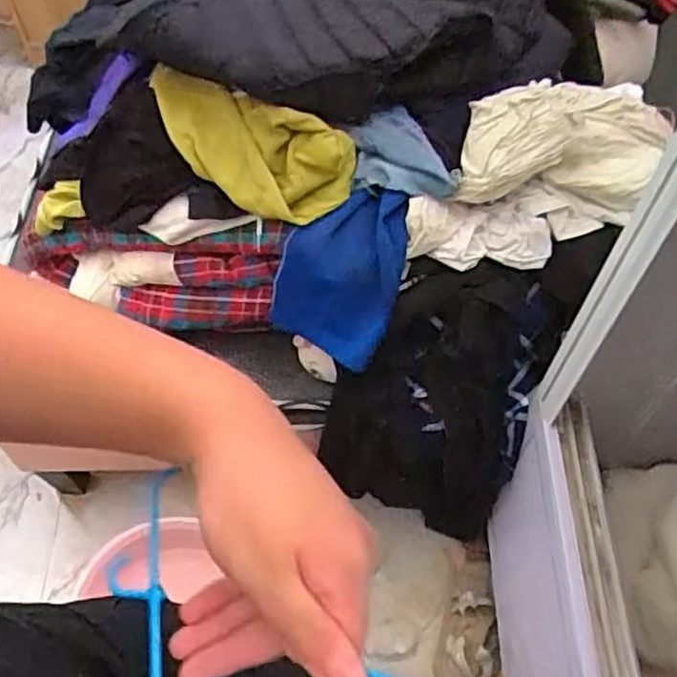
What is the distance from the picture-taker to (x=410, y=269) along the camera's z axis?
100.2cm

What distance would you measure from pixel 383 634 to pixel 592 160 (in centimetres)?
87.0

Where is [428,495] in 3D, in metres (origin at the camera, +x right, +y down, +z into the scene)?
(0.148, 0.259, 1.172)

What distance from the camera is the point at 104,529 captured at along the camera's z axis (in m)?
1.471

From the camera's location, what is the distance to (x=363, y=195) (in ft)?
3.220

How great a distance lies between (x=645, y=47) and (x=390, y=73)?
66.2 cm

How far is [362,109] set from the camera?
0.982 metres

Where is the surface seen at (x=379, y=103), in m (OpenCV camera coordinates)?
(0.055, -0.322, 0.978)

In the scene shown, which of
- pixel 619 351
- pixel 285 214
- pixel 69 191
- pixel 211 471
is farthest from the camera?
pixel 69 191

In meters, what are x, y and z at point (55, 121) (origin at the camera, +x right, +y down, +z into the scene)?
(-0.469, -0.360, 1.164)

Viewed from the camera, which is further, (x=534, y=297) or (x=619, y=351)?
(x=534, y=297)

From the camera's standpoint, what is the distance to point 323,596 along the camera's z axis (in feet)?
1.038

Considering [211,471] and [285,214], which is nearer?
[211,471]

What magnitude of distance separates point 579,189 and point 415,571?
74.6 centimetres

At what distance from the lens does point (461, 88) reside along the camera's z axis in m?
0.986

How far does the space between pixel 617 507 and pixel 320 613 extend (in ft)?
3.042

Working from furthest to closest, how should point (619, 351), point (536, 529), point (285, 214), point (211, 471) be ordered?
point (536, 529) > point (285, 214) > point (619, 351) > point (211, 471)

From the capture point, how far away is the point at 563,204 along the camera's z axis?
103.5 centimetres

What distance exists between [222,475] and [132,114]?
82.6 cm

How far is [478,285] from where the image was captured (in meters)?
0.992

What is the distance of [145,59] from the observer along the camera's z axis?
1008mm

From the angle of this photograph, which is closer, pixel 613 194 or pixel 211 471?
pixel 211 471

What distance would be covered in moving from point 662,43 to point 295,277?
1363 millimetres
